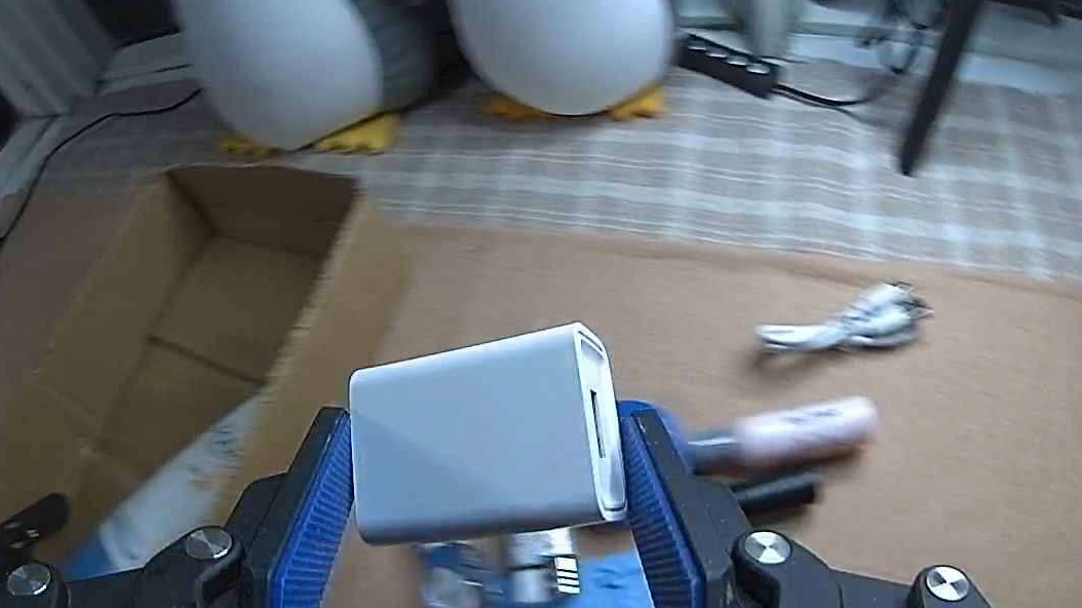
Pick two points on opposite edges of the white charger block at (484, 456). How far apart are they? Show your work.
Real size ~ 3.3 cm
Opposite edges: (471, 346), (494, 533)
Apparent size = sqrt((494 - 471)**2 + (533 - 346)**2) = 188 px
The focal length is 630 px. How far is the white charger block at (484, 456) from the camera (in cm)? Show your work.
Depth = focal length * real size / apparent size = 630 * 3.3 / 188 = 11.1 cm
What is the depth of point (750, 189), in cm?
30.1
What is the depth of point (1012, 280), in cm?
22.3
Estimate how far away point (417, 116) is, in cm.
40.9
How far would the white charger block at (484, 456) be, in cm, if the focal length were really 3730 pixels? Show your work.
Depth = focal length * real size / apparent size = 3730 * 3.3 / 188 = 65.5 cm
